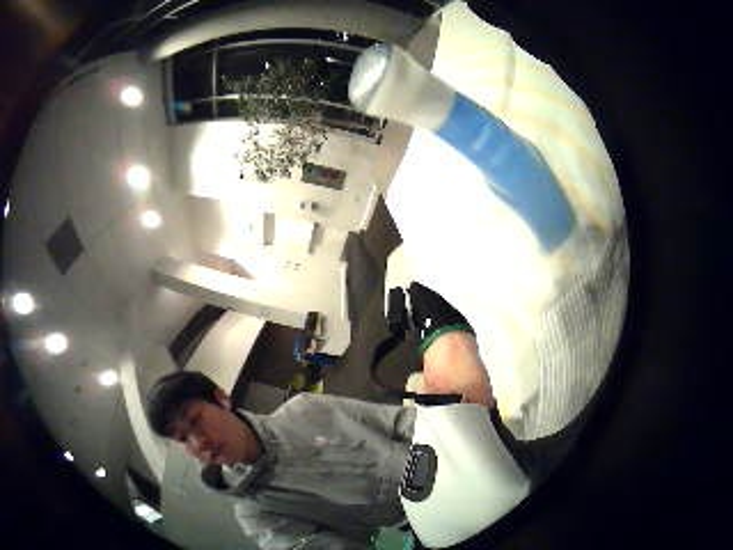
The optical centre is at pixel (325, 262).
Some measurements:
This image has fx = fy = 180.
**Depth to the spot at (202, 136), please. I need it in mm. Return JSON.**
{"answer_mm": 2144}

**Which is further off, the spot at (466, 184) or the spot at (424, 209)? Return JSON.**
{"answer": "spot at (424, 209)"}

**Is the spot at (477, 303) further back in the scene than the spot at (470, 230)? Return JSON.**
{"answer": false}

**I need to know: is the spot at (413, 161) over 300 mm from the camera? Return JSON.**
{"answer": true}

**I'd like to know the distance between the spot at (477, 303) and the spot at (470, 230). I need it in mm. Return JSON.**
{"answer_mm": 105}

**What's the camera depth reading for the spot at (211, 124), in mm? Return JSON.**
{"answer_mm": 2045}

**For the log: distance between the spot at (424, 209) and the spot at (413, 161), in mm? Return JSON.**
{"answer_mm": 188}

